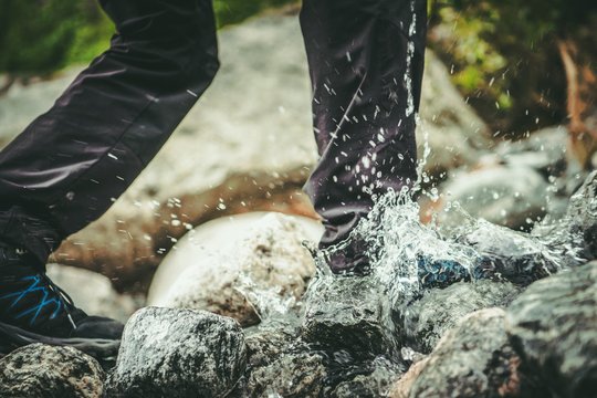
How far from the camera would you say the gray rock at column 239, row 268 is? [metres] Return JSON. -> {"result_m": 1.32}
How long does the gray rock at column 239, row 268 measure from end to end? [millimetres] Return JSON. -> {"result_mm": 280}
